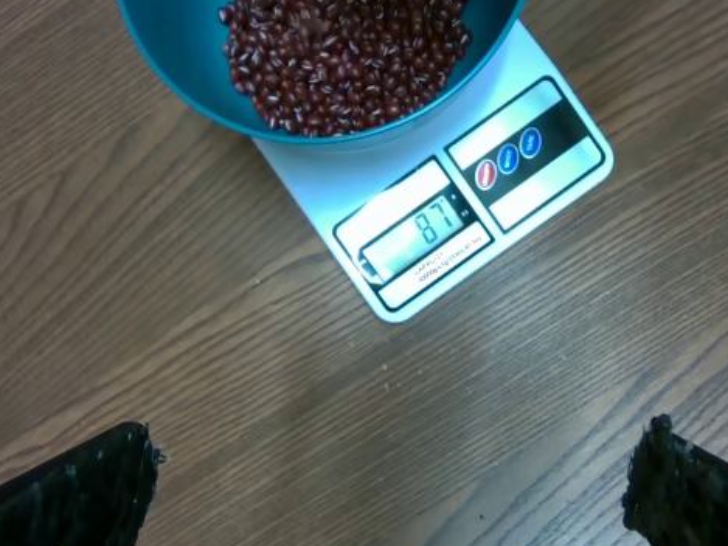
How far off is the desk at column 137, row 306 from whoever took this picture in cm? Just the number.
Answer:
30.5
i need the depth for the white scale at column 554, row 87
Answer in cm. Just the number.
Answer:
25.7
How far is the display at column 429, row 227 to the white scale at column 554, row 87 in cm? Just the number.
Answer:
9.8
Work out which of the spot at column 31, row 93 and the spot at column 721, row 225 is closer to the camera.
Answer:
spot at column 721, row 225
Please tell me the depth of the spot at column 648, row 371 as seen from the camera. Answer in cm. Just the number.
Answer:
26.2
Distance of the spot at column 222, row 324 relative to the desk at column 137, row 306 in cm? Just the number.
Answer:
5.3
